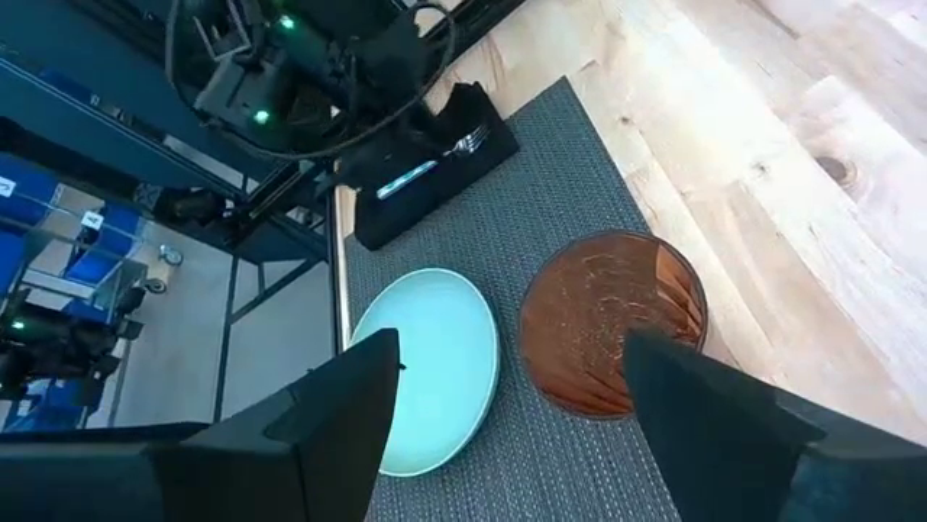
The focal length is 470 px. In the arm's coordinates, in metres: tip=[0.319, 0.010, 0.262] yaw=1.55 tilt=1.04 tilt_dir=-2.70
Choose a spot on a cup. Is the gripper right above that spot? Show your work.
Cup: pixel (611, 322)
Going straight down, the gripper lands at: (739, 460)
Error right in the image ≈ -0.011 m
Error up in the image ≈ 0.044 m
Image right, in the arm's axes = (cos(yaw), sin(yaw)) = (cos(1.55), sin(1.55)) = (0.021, 1.000)
Image up, in the arm's axes = (-sin(yaw), cos(yaw)) = (-1.000, 0.021)
Move = error right × image right + error up × image up = -0.011 × (0.021, 1.000) + 0.044 × (-1.000, 0.021) = (-0.044, -0.010) m
New position = tip + move = (0.319, 0.010) + (-0.044, -0.010) = (0.275, 0.000) m
Length of the move = √((-0.044)² + (-0.010)²) = 0.045 m
Lined up (within 0.02 m)? 0.045 ≥ 0.02, so no
